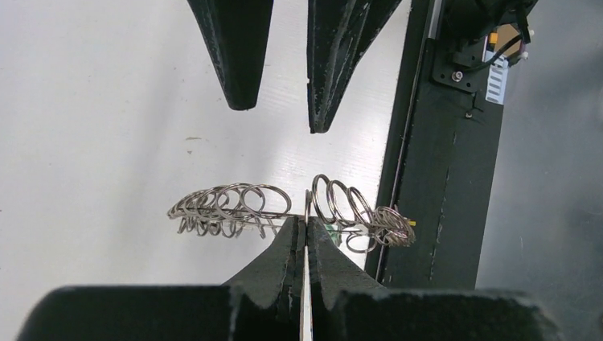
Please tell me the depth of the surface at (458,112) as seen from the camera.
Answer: 46.9 centimetres
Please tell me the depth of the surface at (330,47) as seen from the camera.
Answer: 10.8 centimetres
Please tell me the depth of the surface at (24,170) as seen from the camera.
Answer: 37.8 centimetres
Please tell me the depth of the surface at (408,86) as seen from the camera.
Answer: 46.6 centimetres
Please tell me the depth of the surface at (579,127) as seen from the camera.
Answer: 50.0 centimetres
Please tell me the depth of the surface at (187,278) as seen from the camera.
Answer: 39.0 centimetres
